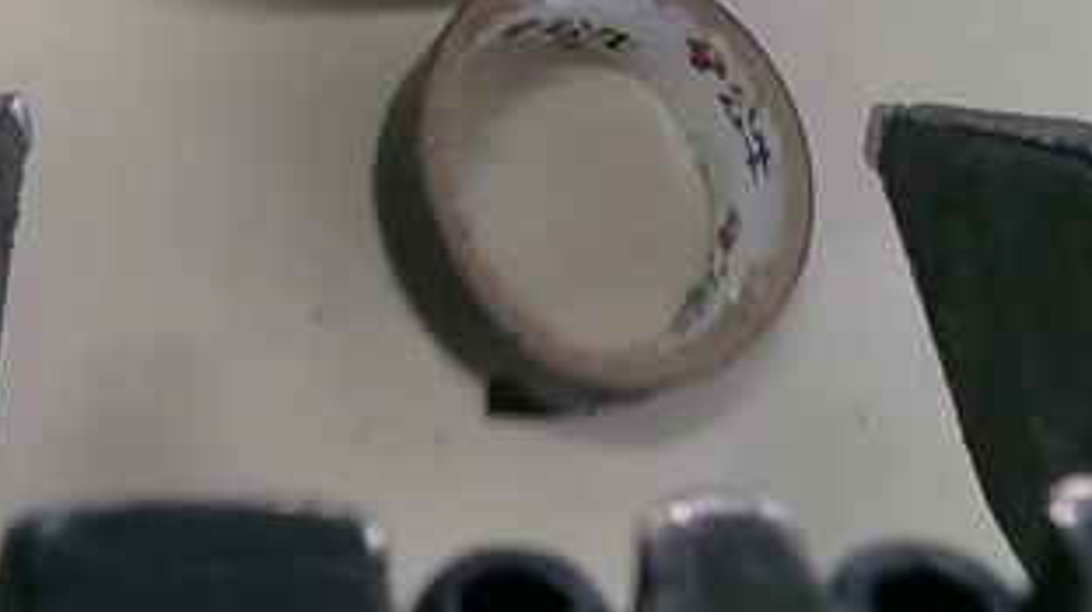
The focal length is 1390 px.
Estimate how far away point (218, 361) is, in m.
0.144
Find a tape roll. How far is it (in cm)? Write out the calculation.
Pixel: (614, 12)
Edge pixels: (451, 21), (739, 354)
Apparent size = sqrt((739 - 451)^2 + (354 - 21)^2) = 440 px
Real size: about 4.8 cm
Distance from the camera = focal length * real size / apparent size = 1390 * 4.8 / 440 = 15.2 cm
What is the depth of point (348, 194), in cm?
15.6
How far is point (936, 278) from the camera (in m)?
0.098
